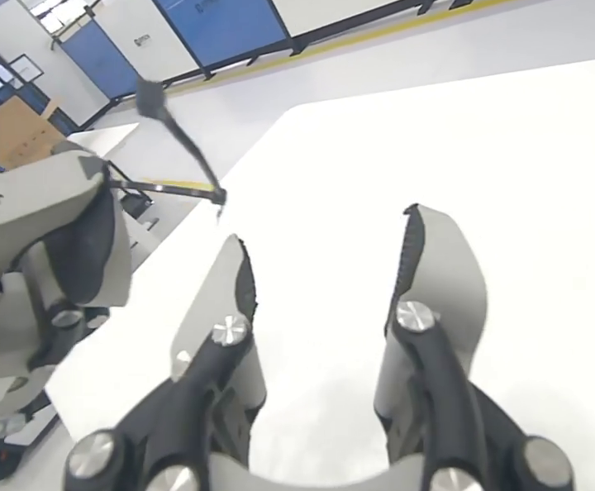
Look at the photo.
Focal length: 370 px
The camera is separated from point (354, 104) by 581 mm.
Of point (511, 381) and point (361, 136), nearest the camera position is point (511, 381).
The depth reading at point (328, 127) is 572 mm.
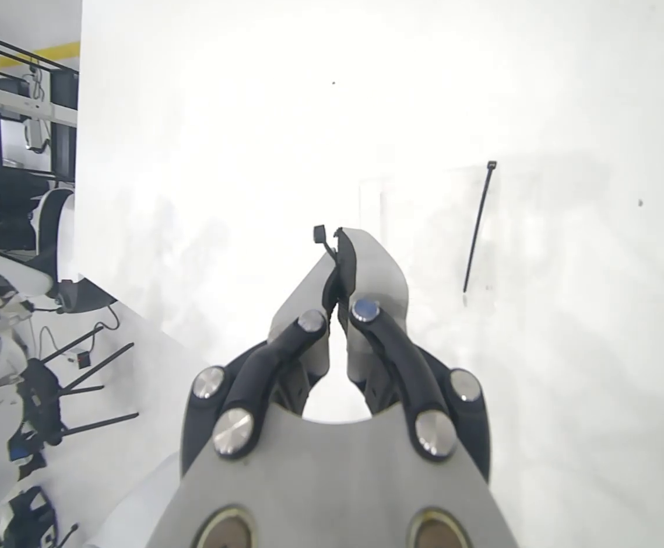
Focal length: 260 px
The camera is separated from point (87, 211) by 525 mm.
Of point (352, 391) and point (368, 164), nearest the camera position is point (368, 164).
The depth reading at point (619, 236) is 146 mm.
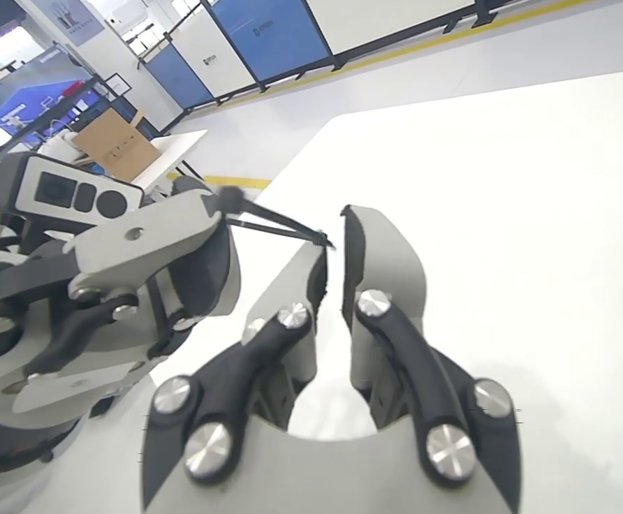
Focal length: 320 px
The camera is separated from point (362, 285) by 97 mm.
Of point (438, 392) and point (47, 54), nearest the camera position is point (438, 392).
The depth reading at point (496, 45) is 1776 mm.
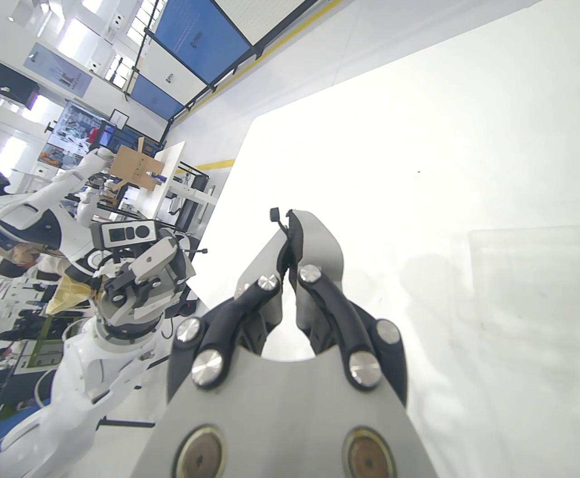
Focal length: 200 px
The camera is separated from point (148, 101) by 4212 mm.
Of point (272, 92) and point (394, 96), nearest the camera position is point (394, 96).
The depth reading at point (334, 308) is 75 mm.
